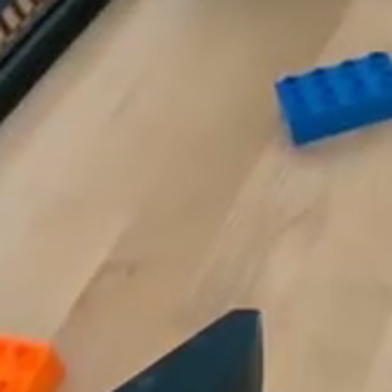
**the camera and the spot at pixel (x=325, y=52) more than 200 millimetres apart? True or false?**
True.

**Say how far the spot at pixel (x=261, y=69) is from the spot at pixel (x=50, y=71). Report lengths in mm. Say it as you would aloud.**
One hundred thirty-one millimetres.

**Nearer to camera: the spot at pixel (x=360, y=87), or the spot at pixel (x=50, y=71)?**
The spot at pixel (x=360, y=87).

